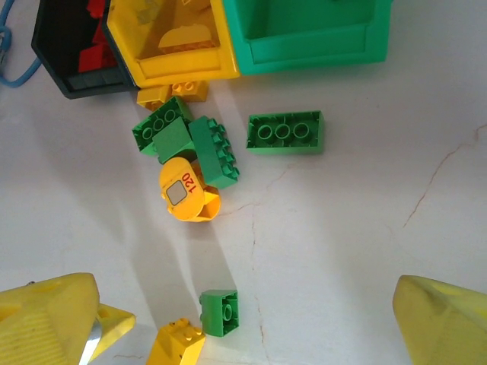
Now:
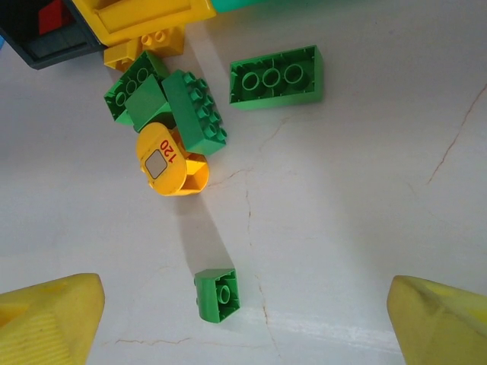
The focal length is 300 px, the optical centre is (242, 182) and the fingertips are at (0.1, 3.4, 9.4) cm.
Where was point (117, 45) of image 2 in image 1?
[150, 88]
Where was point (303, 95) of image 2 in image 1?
[307, 148]
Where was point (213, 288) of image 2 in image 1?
[219, 305]
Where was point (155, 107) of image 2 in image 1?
[180, 144]
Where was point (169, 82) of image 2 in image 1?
[195, 125]
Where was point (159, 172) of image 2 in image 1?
[179, 199]
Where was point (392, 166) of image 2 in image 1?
[375, 211]
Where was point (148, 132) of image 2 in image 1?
[171, 165]
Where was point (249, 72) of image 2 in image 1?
[264, 125]
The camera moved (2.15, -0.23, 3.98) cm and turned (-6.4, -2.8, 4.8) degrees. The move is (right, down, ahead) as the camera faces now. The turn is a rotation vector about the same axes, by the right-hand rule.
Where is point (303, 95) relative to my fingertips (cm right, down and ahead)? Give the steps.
Match in image 1: (307, 148)
Lens distortion: small, but the shift is too small to rely on once the turn is undone
Estimated depth ≈ 19.6 cm
Right of the camera = (x - centre x) · depth / focal length = (303 - 242) · 19.6 / 300 = 4.0 cm
Down from the camera = (y - centre y) · depth / focal length = (95 - 182) · 19.6 / 300 = -5.7 cm
From the fingertips = (right, down, depth) - fingertips = (4.0, -5.7, 19.6) - (0.1, 3.4, 9.4) = (3.9, -9.1, 10.2) cm
Between the fingers? no
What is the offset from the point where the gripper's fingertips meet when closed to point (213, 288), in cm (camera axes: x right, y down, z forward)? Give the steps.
Match in image 1: (219, 305)
Lens distortion: small
With the camera's turn undone = (219, 305) rotated by (6.4, 2.8, -4.8) degrees = (243, 268)
Parallax in x = 243 - 213 = 30 px
Pixels from centre = 243 - 242 = 1 px
Depth = (focal length · move right - pixels from centre · move ahead) / parallax = (300 · 2.15 - 1 · 3.98) / 30 = (645 - 3.98) / 30 = 641.02 / 30 = 21.4 cm
Right of the camera = (x - centre x) · depth / focal length = (213 - 242) · 21.4 / 300 = -2.1 cm
Down from the camera = (y - centre y) · depth / focal length = (288 - 182) · 21.4 / 300 = 7.6 cm
From the fingertips = (right, down, depth) - fingertips = (-2.1, 7.6, 21.4) - (0.1, 3.4, 9.4) = (-2.2, 4.2, 12.0) cm
Between the fingers? no
